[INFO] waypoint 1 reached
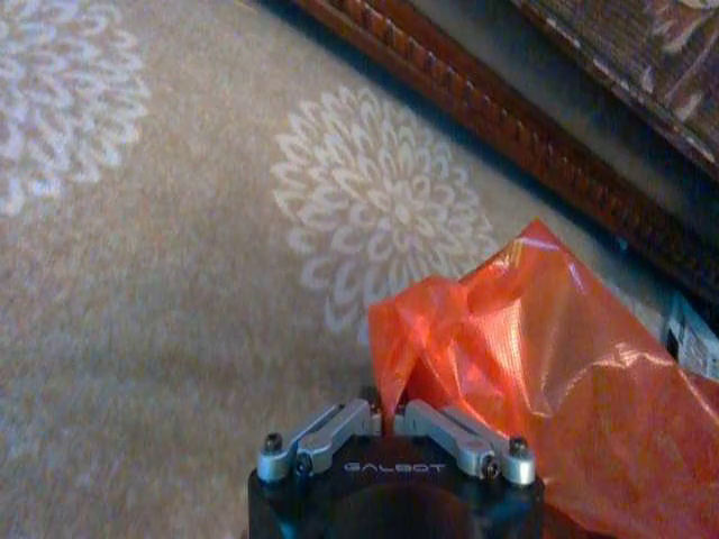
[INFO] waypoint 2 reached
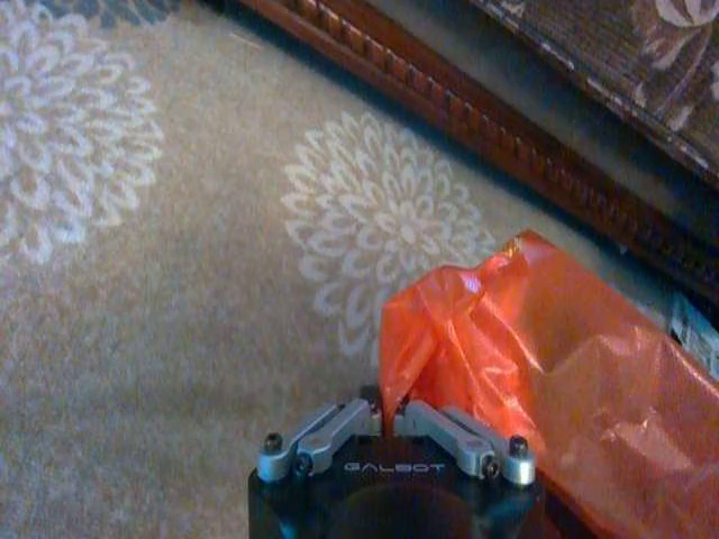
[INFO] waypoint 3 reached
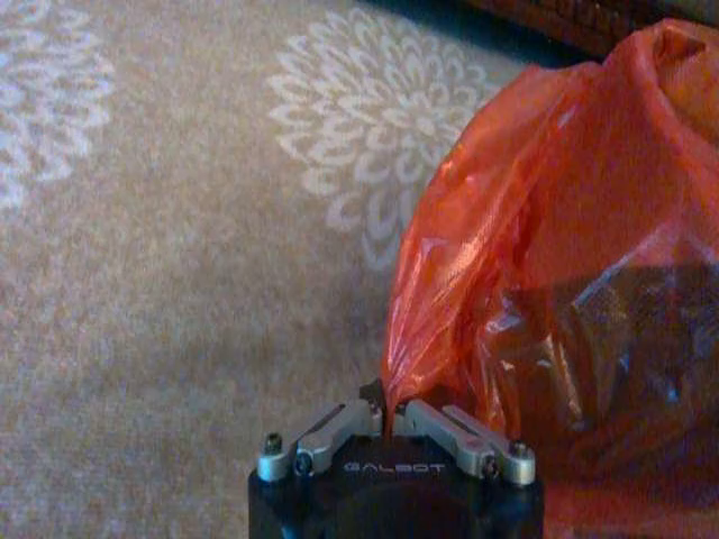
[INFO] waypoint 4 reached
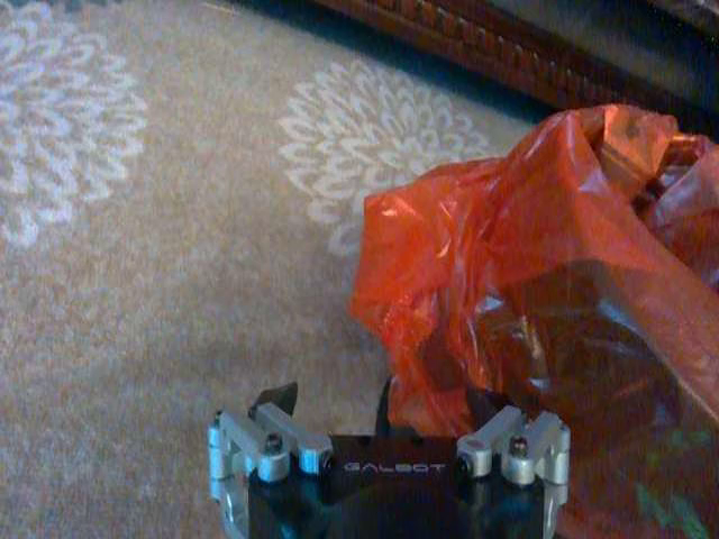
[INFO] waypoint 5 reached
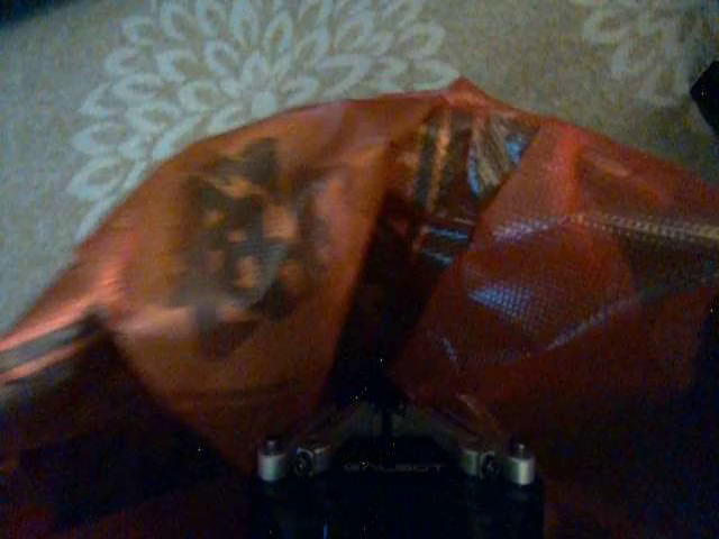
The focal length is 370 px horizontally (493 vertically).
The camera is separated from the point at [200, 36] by 44.6 centimetres.
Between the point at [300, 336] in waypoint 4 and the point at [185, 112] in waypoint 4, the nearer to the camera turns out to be the point at [300, 336] in waypoint 4.
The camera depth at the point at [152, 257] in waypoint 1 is 40.4 centimetres.
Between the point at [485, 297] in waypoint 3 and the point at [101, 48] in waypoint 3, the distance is 46.8 centimetres.
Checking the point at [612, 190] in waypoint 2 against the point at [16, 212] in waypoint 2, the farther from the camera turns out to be the point at [612, 190] in waypoint 2.
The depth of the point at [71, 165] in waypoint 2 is 43.0 centimetres.
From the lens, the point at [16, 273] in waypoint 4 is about 32.5 centimetres away.
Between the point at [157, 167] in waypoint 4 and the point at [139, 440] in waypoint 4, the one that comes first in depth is the point at [139, 440] in waypoint 4.
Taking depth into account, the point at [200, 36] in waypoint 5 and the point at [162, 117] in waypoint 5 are 9.4 centimetres apart.
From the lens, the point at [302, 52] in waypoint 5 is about 43.4 centimetres away.
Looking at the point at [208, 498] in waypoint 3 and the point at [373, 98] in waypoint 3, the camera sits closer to the point at [208, 498] in waypoint 3.
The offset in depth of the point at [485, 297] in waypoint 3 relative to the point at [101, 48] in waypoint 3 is -22.2 centimetres.
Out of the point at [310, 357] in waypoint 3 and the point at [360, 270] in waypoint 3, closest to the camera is the point at [310, 357] in waypoint 3.
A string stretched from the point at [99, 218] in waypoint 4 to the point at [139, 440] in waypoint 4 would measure 18.7 centimetres.
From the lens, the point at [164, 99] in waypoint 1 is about 48.7 centimetres away.
